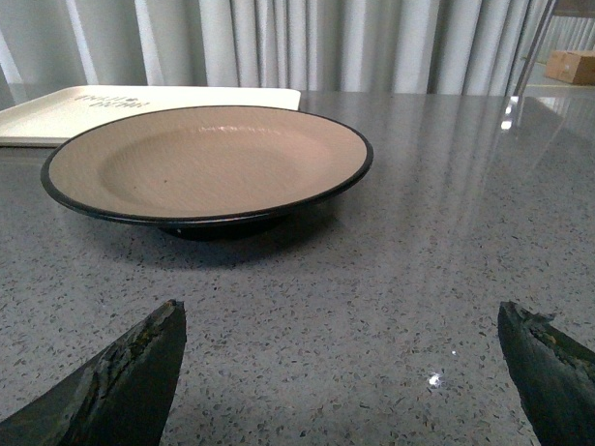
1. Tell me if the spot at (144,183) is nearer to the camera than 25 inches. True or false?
True.
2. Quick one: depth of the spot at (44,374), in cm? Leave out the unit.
16.9
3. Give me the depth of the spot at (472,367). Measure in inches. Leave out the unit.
6.8
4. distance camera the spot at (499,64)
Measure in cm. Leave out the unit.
65.9
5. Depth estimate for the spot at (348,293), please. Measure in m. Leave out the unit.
0.216
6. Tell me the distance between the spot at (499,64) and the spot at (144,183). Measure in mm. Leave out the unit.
640
